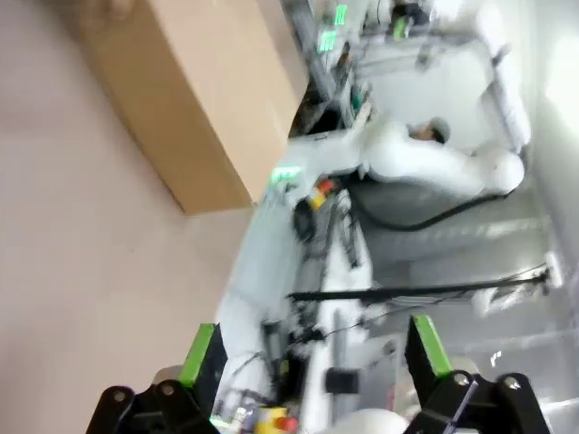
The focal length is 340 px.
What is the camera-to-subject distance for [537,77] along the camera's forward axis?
2739 millimetres

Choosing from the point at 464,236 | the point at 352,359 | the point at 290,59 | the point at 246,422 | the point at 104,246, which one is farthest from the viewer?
the point at 464,236

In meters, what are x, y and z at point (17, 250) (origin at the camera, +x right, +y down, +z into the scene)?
(-0.220, 0.026, 0.212)

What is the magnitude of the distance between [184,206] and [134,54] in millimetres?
197

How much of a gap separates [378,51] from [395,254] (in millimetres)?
2215

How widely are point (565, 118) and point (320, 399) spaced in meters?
3.255

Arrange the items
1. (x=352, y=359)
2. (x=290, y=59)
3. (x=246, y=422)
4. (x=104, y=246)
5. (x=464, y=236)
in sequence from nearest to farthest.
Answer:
(x=104, y=246), (x=246, y=422), (x=290, y=59), (x=352, y=359), (x=464, y=236)

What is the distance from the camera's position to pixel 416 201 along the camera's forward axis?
3.902 metres

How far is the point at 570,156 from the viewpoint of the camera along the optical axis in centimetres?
240.5

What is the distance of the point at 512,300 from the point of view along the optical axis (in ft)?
4.147

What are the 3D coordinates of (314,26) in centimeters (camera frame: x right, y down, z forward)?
(14.0, -107.7, 172.3)

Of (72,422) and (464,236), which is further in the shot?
(464,236)

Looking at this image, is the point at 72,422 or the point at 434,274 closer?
the point at 72,422

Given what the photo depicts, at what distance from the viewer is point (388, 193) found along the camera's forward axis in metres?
4.111

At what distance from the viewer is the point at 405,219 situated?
3848mm

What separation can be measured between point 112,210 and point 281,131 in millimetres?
254

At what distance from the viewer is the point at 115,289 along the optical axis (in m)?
0.306

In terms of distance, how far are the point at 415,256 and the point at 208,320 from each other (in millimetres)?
3545

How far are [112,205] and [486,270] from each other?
3.618 meters

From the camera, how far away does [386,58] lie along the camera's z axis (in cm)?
272.6

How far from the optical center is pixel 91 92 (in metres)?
0.291

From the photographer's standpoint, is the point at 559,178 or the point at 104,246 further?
the point at 559,178

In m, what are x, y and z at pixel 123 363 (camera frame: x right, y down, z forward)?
(-0.170, 0.149, 0.298)
